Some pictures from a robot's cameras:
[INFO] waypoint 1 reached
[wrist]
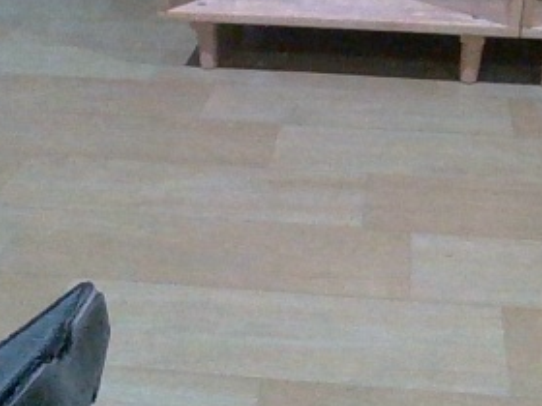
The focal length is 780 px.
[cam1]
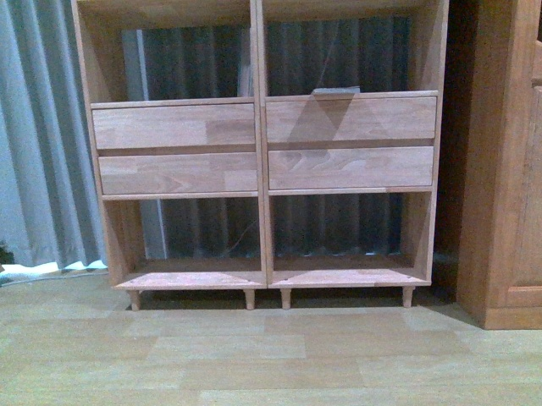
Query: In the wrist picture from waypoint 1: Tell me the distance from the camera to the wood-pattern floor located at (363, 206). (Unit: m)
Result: Somewhere near 0.993 m.
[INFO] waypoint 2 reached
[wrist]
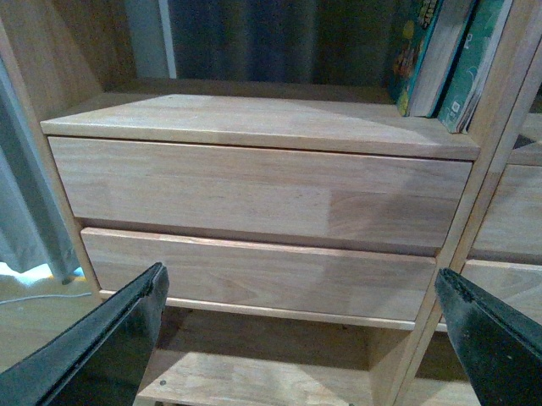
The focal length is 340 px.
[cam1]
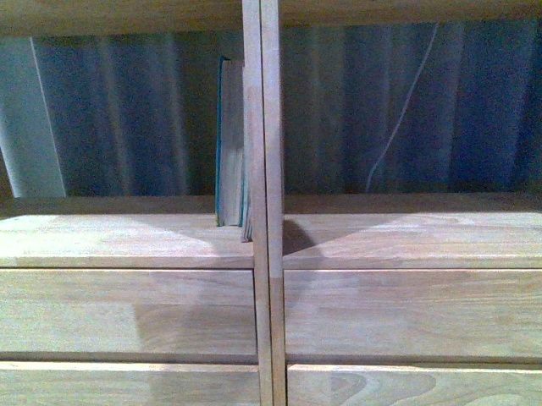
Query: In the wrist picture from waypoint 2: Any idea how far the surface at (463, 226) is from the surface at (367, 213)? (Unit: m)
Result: Roughly 0.130 m.
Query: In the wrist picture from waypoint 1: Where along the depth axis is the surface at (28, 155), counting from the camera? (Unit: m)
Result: 1.123 m or so.
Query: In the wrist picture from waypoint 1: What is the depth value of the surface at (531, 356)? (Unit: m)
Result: About 0.775 m from the camera.
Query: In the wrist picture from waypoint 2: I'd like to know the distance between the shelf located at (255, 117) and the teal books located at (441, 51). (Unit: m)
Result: They're about 0.256 m apart.
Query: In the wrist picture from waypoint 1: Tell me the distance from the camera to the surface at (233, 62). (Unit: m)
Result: Approximately 1.360 m.
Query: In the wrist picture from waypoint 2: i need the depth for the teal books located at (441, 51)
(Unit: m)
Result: Looks like 0.434 m.
